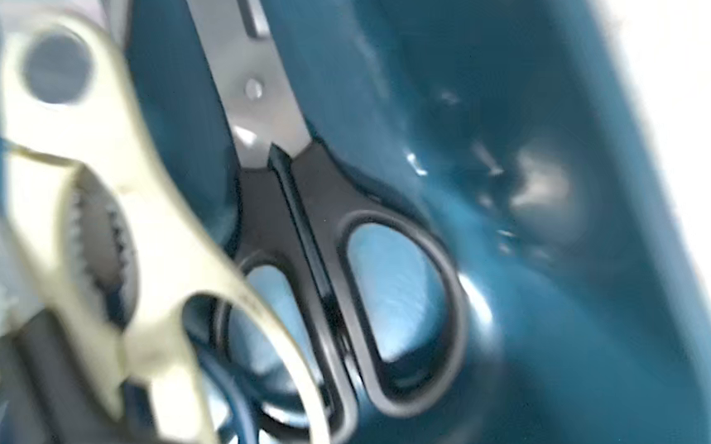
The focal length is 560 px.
the teal storage box at pixel (x=582, y=441)/pixel (x=514, y=98) farther from lens - The teal storage box at pixel (x=582, y=441).
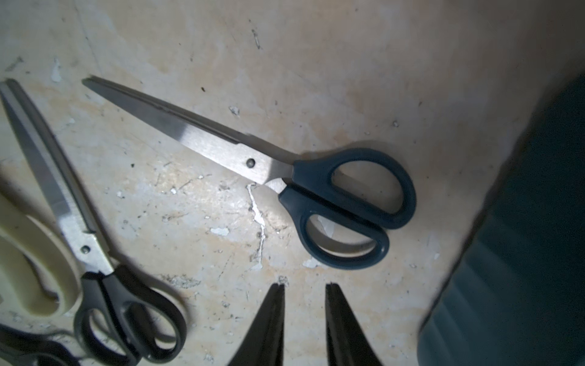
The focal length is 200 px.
pixel (x=145, y=338)/the table at pixel (x=348, y=63) farther from lens - Pixel (x=145, y=338).
